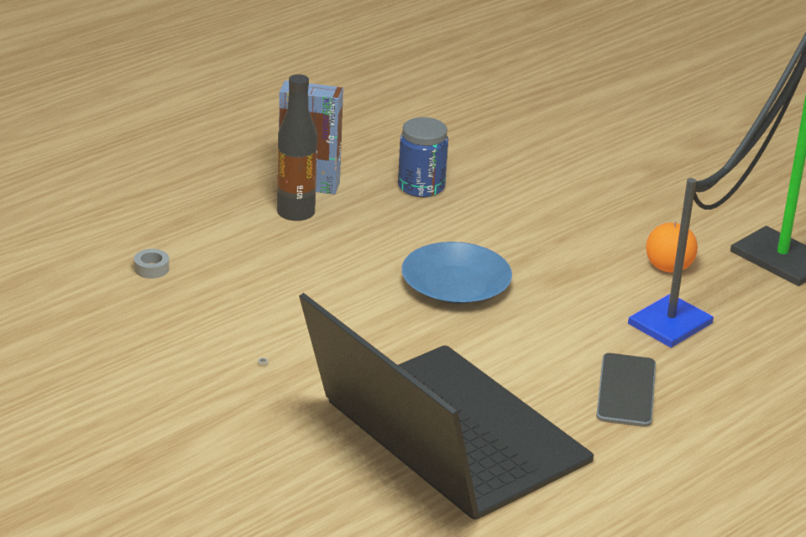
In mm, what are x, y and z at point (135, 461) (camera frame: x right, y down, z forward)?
(-343, 247, 2488)

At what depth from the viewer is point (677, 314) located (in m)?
2.807

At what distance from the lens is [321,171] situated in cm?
305.5

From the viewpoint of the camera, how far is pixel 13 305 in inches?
109.06

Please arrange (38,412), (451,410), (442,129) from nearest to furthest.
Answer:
(451,410) → (38,412) → (442,129)

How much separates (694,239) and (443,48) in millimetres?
807

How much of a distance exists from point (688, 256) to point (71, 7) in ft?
4.392

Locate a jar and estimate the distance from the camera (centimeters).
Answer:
[423,157], 303.4 centimeters

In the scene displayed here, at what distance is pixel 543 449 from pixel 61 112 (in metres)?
1.160

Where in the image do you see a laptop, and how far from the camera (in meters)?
(431,427), 2.363 meters

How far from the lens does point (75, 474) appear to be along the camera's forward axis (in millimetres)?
2460

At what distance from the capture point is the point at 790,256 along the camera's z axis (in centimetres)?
295.6

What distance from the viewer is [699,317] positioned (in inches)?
110.34

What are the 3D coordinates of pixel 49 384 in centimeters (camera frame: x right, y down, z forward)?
(-47.6, 15.7, 261.7)

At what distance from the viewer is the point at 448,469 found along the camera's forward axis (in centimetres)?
239.4

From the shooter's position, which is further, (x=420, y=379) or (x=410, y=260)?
(x=410, y=260)

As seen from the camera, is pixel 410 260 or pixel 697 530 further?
pixel 410 260

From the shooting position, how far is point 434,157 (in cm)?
303.8

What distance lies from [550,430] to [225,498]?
443 mm
